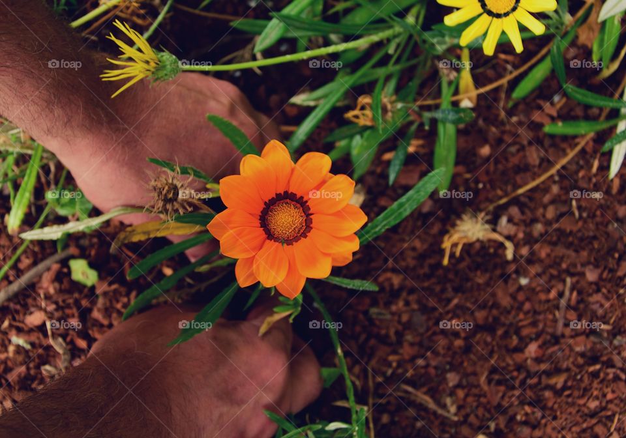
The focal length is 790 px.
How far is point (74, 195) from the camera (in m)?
0.475
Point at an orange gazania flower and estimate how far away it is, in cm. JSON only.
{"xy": [286, 219], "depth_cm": 35.0}
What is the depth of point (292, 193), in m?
0.352
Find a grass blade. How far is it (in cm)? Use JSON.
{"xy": [25, 191], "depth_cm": 47.2}
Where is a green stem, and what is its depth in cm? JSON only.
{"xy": [299, 55], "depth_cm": 41.0}
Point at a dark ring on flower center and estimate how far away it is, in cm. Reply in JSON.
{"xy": [302, 219], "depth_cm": 35.3}
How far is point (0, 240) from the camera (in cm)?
49.6
